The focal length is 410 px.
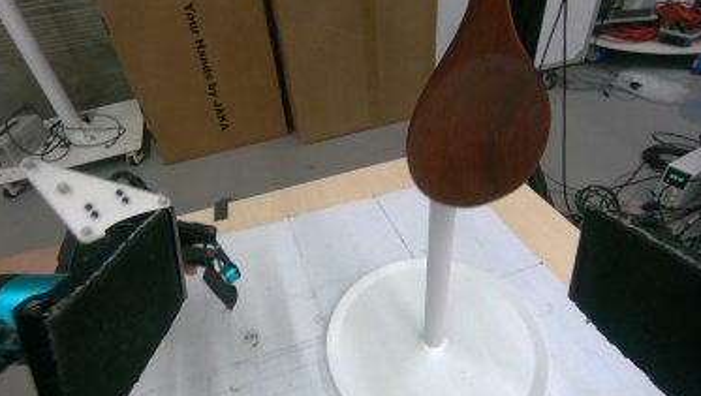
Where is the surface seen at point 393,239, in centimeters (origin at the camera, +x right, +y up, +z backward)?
(5.4, -5.3, -52.3)

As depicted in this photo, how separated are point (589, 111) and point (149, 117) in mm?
2032

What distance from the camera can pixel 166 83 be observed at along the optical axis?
5.576ft

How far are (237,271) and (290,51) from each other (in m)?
1.516

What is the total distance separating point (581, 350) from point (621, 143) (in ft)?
5.588

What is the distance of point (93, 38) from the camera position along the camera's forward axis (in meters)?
2.422

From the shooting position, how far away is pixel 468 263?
18.95 inches

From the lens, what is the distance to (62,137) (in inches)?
79.89

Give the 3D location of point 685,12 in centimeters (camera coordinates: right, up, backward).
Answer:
(168.7, 94.1, -215.5)

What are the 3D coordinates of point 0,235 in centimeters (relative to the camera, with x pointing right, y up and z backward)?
(-145.3, -15.6, -161.6)

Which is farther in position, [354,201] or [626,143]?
[626,143]

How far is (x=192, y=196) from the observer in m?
1.703

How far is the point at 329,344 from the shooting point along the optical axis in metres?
0.398

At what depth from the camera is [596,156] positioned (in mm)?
1720

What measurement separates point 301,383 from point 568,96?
2.197 m

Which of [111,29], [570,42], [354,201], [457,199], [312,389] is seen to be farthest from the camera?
[570,42]

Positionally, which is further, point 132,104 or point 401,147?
point 132,104

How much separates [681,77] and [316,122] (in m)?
1.871

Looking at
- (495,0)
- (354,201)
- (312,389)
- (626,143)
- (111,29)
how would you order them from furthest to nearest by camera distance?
(626,143)
(111,29)
(354,201)
(312,389)
(495,0)

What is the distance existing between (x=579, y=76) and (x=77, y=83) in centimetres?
298.7

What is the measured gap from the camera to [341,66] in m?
1.809

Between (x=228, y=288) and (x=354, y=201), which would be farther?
(x=354, y=201)

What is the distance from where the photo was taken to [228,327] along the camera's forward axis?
43.6 centimetres
